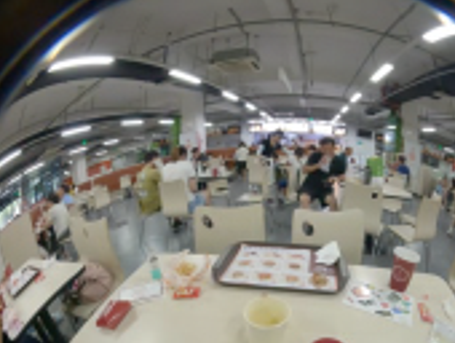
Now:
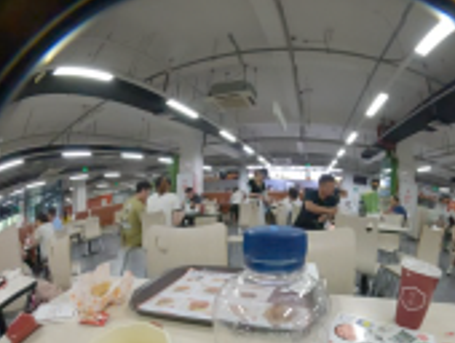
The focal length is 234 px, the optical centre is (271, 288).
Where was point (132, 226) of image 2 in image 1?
[148, 194]
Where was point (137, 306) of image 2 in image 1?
[219, 279]
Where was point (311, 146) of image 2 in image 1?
[314, 101]
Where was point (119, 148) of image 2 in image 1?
[117, 118]
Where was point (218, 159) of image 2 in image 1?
[219, 116]
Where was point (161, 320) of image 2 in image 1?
[241, 288]
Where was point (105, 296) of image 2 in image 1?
[193, 274]
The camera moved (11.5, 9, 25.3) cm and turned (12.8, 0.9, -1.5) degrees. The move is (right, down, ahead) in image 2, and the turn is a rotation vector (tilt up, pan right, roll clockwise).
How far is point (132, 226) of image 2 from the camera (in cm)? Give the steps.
Same point in image 1: (148, 194)
Lens distortion: too large to triangulate
Depth: about 222.2 cm
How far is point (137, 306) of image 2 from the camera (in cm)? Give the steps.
Same point in image 1: (219, 279)
Lens distortion: too large to triangulate
Depth: about 44.3 cm
